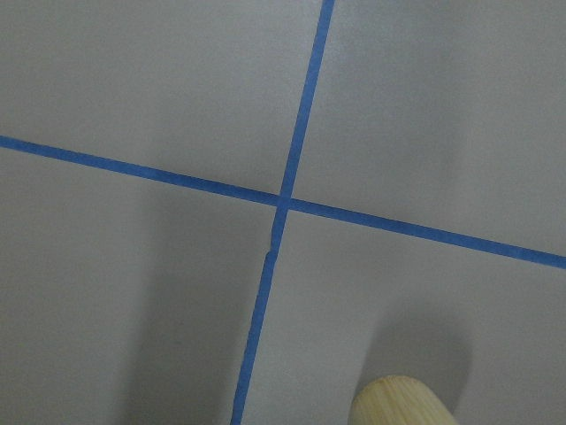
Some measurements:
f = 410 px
Query: I need to know if the spot at (430, 376) is closer than 18 centimetres to the camera. Answer yes or no.
Result: no
Query: Estimate the distance between the camera and the spot at (430, 72). [cm] No need to be exact. Reply in plain English.
Result: Around 36 centimetres.
Query: What's the distance to the spot at (188, 74) from the camera position (cm)? No need to be exact. Reply in plain English.
Result: Its depth is about 36 centimetres.
Query: Camera distance of the spot at (523, 129) (cm)? No need to be exact. Reply in plain English.
Result: Around 35 centimetres.
Query: Depth of the spot at (338, 407) from the viewer (cm)? No need to be exact. Reply in plain English.
Result: I'd say 35 centimetres.
Query: Work out how far the spot at (66, 344) is from the camera's viewpoint. [cm] No need to be exact. Reply in plain English.
Result: Close to 36 centimetres.
Query: Work out how far the spot at (293, 360) is from the camera's viewpoint. [cm] No need to be exact. Reply in plain English.
Result: Approximately 35 centimetres.
Query: Using depth, how far is the spot at (430, 376) from the spot at (523, 129) (cm)? No need to be exact. Reply in plain English.
Result: 23 centimetres
